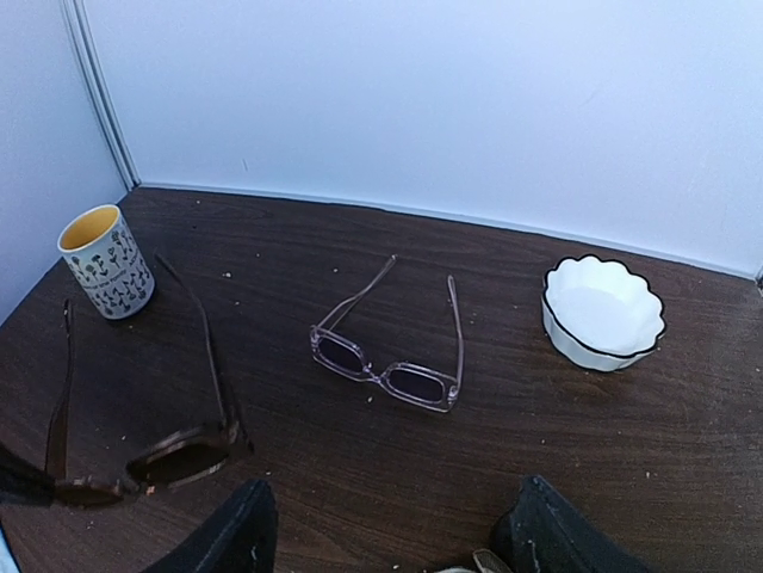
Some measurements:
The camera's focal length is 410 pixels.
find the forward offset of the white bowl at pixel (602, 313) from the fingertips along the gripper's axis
29.3 cm more.
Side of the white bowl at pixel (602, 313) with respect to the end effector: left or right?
Should be right.
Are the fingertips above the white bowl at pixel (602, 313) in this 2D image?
No.
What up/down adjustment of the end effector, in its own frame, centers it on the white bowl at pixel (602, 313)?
Shift 10.4 cm down.
